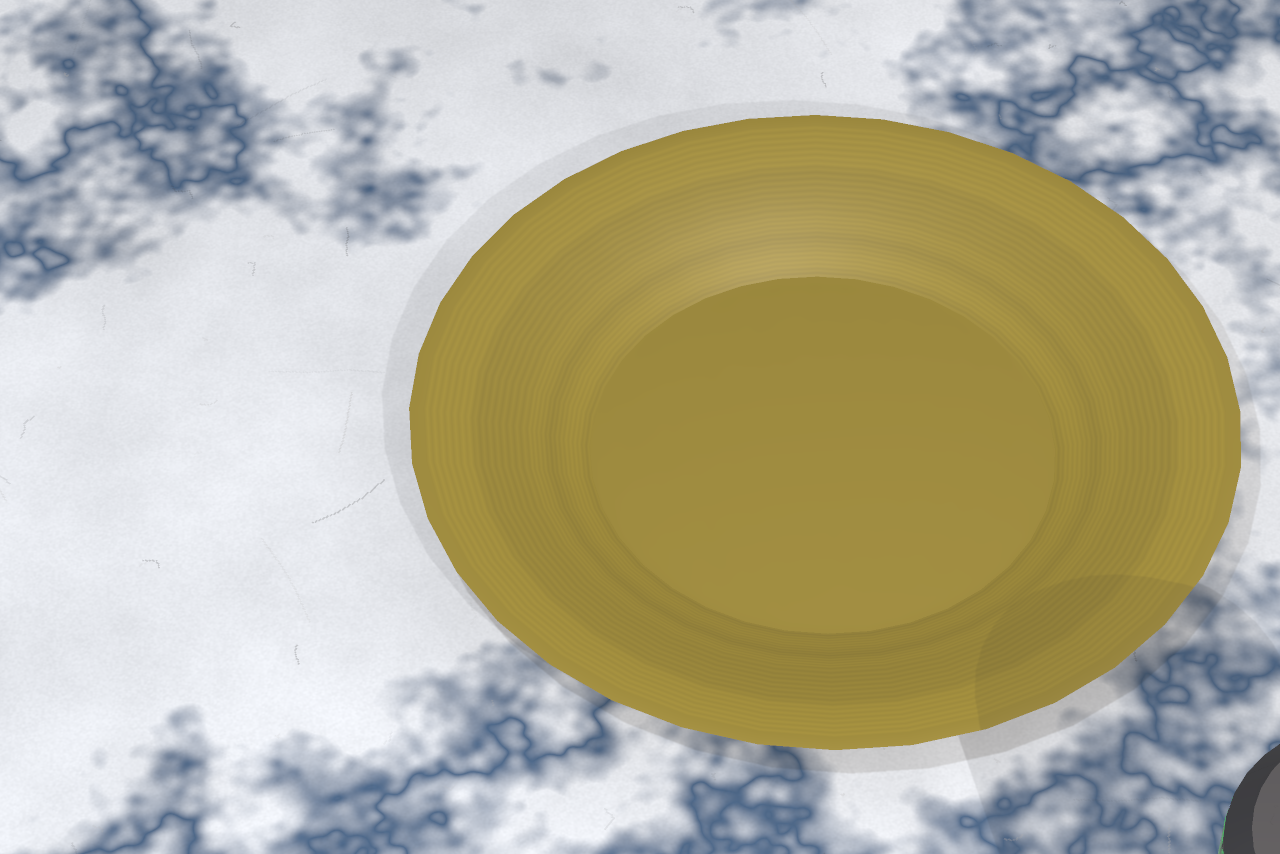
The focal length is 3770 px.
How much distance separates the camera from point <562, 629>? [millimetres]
767 millimeters

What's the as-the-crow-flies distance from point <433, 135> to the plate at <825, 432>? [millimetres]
129 millimeters

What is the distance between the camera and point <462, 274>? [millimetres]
827 millimeters

